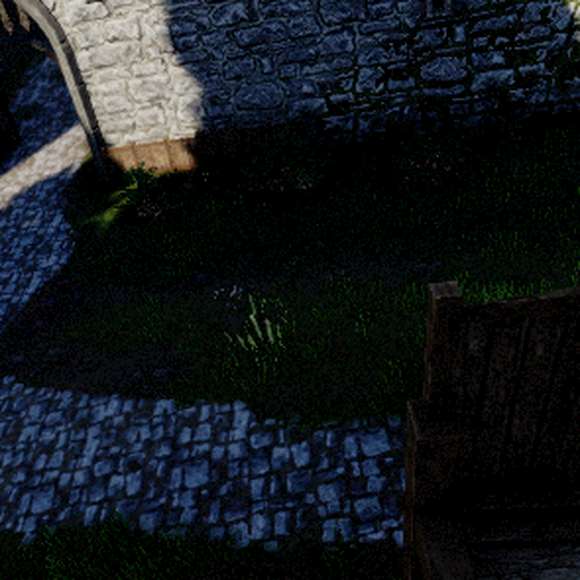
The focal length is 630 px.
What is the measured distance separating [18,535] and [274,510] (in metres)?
4.38

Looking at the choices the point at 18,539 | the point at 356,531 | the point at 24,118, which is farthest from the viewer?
the point at 24,118

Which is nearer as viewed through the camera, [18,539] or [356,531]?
[356,531]

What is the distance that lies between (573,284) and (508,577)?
29.5 ft

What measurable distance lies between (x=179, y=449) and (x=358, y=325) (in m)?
3.98

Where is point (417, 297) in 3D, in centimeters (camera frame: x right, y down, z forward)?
(244, 15, 1290)

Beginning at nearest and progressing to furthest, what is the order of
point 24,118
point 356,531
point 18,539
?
point 356,531
point 18,539
point 24,118

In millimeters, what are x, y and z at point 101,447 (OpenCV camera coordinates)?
(-3382, 2784, 10888)

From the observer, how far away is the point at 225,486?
9701 millimetres

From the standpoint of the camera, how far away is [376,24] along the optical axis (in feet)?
53.5

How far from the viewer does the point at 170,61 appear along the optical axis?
16488mm

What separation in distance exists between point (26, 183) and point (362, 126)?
10562 mm

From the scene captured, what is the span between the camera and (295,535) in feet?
28.8

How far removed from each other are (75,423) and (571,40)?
50.5 ft

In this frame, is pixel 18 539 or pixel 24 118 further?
pixel 24 118

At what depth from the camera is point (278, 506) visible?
920cm

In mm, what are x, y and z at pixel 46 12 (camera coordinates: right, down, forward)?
(-6251, -7063, 15142)

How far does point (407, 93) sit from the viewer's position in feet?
58.1

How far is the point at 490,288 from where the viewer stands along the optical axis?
40.1 ft

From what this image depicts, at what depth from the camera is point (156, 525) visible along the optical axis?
9.48 meters

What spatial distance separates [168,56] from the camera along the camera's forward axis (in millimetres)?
16369

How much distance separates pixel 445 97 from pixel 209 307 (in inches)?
370

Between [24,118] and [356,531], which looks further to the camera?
[24,118]
